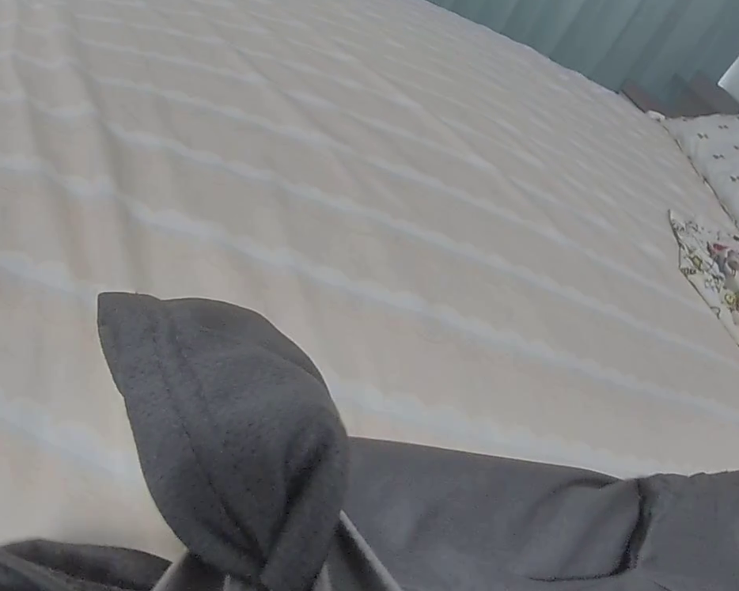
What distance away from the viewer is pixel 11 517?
0.119 m

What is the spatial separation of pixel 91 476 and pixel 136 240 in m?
0.143

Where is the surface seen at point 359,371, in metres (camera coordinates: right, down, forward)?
(-0.005, 0.044, 0.240)

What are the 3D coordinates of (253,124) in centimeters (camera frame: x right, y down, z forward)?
(-10.0, -15.5, 34.0)

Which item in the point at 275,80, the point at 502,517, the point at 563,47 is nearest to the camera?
the point at 502,517

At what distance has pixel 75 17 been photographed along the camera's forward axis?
1.177 feet

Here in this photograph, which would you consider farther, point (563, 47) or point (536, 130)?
point (563, 47)

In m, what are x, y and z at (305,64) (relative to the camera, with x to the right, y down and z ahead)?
(-0.069, -0.281, 0.453)

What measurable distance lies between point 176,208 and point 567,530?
313mm

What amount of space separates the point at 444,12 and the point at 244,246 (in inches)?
41.97

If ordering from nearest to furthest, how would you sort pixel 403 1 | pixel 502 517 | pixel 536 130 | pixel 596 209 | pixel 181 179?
1. pixel 502 517
2. pixel 181 179
3. pixel 596 209
4. pixel 536 130
5. pixel 403 1

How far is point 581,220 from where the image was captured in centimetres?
48.2

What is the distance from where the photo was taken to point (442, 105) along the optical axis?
1.716 feet

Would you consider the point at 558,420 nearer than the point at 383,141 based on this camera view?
Yes

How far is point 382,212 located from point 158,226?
0.176 metres

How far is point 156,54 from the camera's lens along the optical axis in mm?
361

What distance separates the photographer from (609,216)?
53.3 centimetres

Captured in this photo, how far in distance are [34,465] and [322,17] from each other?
710mm

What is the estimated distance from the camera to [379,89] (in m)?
0.481

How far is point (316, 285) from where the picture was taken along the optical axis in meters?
0.263

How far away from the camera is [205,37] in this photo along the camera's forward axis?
418 mm

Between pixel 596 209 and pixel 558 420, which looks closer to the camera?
pixel 558 420

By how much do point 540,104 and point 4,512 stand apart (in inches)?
34.92
